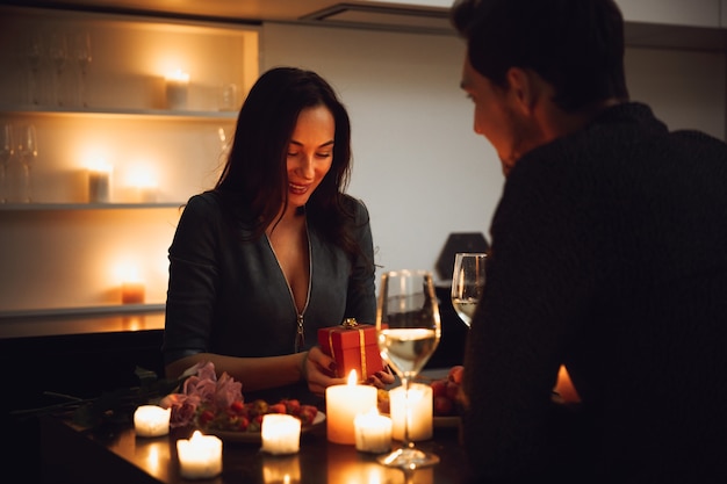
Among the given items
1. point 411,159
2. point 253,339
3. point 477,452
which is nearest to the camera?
point 477,452

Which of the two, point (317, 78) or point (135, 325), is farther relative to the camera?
point (135, 325)

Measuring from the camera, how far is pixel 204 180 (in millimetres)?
3990

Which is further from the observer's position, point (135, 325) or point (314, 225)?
point (135, 325)

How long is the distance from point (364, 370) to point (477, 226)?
9.10 feet

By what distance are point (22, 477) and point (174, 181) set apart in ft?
4.10

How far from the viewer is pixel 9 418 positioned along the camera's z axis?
322 cm

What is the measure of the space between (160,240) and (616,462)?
3.15 meters

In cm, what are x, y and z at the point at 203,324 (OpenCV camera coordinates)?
(-32, 16, 209)

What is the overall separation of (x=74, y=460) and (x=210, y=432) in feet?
0.81

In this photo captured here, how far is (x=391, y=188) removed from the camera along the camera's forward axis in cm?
426

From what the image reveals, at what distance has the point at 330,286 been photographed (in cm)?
229

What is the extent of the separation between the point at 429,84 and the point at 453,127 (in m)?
0.21

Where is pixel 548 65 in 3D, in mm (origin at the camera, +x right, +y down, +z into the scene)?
(188, -179, 1066)

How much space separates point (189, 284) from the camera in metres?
2.11

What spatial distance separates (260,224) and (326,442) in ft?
2.84

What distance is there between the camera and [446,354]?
3.95 m

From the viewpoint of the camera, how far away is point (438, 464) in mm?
1323

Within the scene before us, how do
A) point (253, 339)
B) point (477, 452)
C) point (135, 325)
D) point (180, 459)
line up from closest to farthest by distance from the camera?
point (477, 452) → point (180, 459) → point (253, 339) → point (135, 325)

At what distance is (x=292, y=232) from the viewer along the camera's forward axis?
2.34 metres

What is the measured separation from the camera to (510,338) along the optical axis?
976 mm

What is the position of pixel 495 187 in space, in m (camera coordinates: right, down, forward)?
(0.57, -0.23, 4.51)

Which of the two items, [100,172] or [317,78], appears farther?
[100,172]
